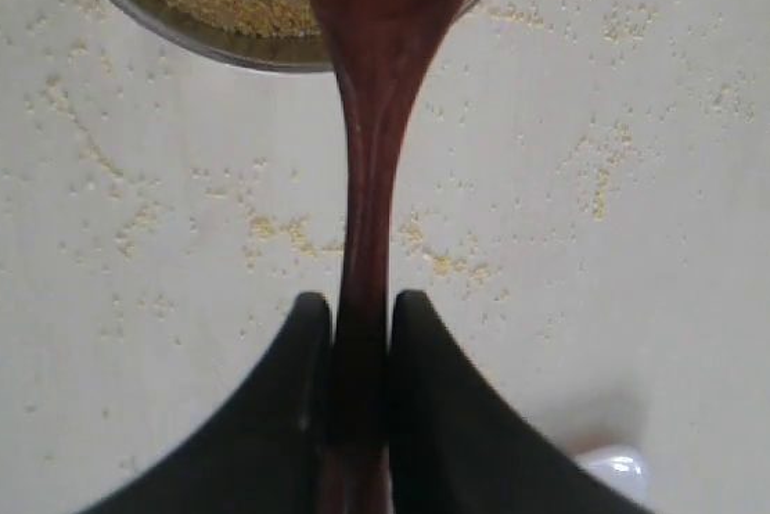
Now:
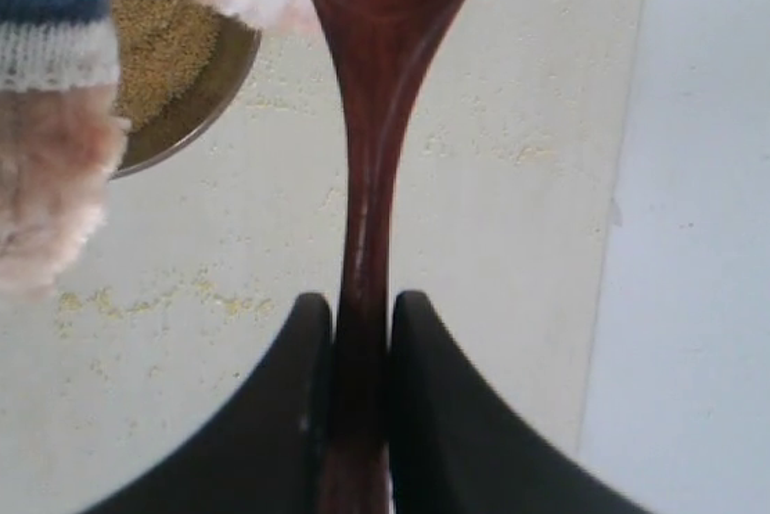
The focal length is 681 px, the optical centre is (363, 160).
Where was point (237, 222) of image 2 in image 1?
[461, 163]
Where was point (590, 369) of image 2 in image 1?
out of view
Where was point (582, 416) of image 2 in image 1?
out of view
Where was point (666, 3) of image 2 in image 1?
out of view
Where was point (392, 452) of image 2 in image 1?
on the gripper
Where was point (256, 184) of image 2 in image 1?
[491, 119]
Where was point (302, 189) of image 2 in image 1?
[546, 132]
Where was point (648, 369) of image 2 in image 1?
out of view
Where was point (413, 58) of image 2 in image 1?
moved
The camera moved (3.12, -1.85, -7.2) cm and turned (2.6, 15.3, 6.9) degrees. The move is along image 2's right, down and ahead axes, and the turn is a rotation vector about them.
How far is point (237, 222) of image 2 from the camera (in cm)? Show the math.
Match in image 1: (461, 163)
Lens distortion: small
With the camera's turn undone = (461, 163) rotated by (-2.6, -15.3, -6.9) degrees = (280, 193)
Parallax in x = 280 - 237 = 43 px
Pixels from centre = 280 - 363 = -83 px
Depth = (focal length · move right - pixels from centre · move ahead) / parallax = (681 · 3.12 - (-83) · (-7.2)) / 43 = (2124.72 - 597.6) / 43 = 1527.12 / 43 = 35.5 cm
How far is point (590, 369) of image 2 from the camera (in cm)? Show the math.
Match in image 1: out of view, so can't triangulate
Estimated depth ≈ 61.9 cm
